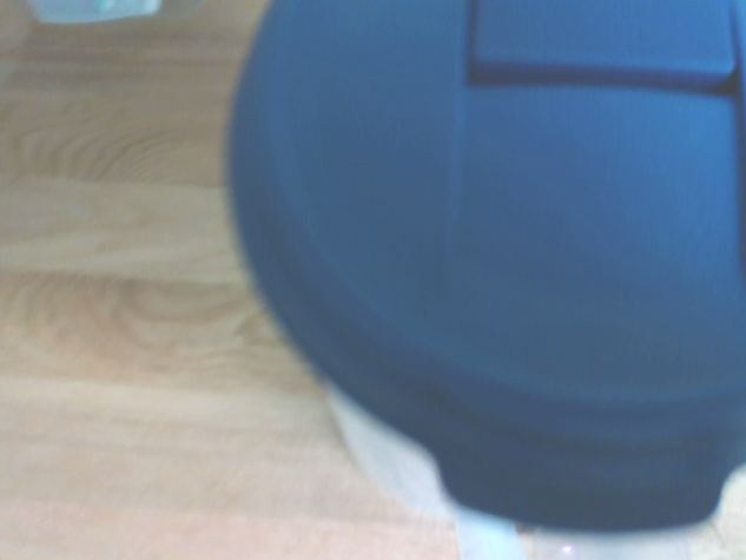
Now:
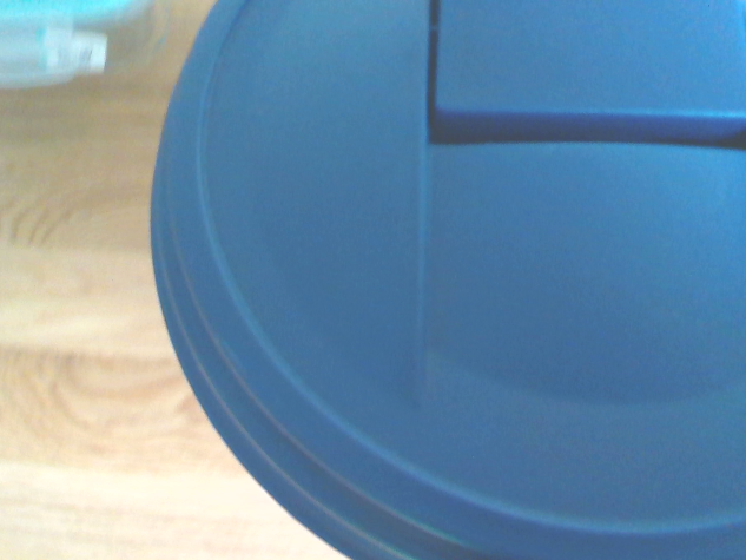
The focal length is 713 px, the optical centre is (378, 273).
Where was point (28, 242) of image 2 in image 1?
[87, 178]
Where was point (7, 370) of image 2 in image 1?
[71, 296]
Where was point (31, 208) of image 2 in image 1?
[88, 146]
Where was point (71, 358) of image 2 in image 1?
[132, 285]
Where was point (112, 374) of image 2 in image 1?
[172, 299]
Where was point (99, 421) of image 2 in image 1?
[161, 342]
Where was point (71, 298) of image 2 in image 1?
[130, 230]
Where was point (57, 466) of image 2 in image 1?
[122, 384]
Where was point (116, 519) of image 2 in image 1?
[180, 432]
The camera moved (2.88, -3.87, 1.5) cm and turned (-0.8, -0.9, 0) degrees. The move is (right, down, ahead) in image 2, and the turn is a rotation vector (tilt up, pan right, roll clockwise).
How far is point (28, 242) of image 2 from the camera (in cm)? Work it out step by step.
In image 1: (87, 178)
Lens distortion: small
Corrected for the turn = (87, 178) rotated by (0.8, 0.9, 0) degrees = (99, 168)
Parallax in y = 168 − 242 = -74 px
Pixels from centre = 168 − 273 = -105 px
Depth = (focal length × move down − pixels from centre × move ahead) ÷ parallax = (713 × (-3.87) − (-105) × 1.5) ÷ (-74) = (-2759.31 − (-157.5)) ÷ (-74) = -2601.81 ÷ (-74) = 35.2 cm
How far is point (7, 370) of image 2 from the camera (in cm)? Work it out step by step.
In image 1: (71, 296)
Lens distortion: small
Corrected for the turn = (71, 296) rotated by (0.8, 0.9, 0) degrees = (84, 286)
Parallax in y = 286 − 370 = -84 px
Pixels from centre = 286 − 273 = 13 px
Depth = (focal length × move down − pixels from centre × move ahead) ÷ parallax = (713 × (-3.87) − 13 × 1.5) ÷ (-84) = (-2759.31 − 19.5) ÷ (-84) = -2778.81 ÷ (-84) = 33.1 cm
